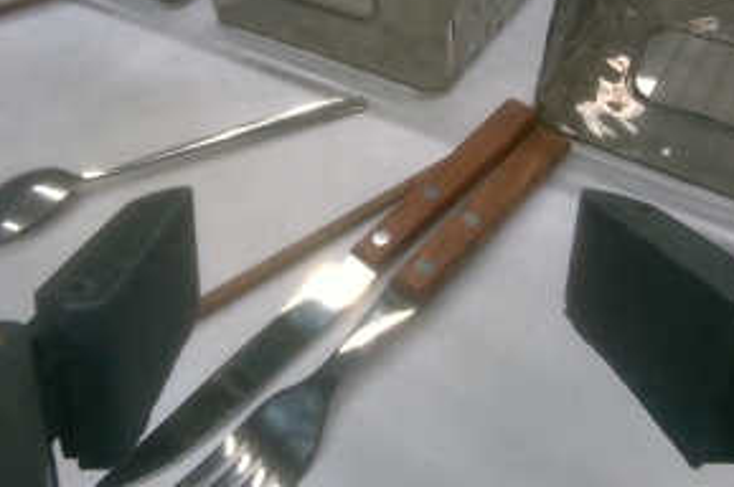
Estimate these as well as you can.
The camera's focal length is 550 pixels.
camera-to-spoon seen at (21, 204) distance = 236 mm
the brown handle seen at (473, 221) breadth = 14 mm
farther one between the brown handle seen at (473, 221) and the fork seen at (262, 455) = the brown handle
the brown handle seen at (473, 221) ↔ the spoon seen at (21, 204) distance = 188 mm
